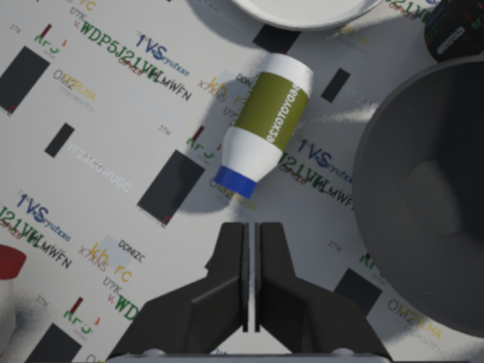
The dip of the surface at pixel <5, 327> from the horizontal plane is 87°.
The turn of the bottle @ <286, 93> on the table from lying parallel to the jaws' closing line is 64°.
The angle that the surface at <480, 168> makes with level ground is 38°.
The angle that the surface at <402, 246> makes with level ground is 45°.
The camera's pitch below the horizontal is 83°.
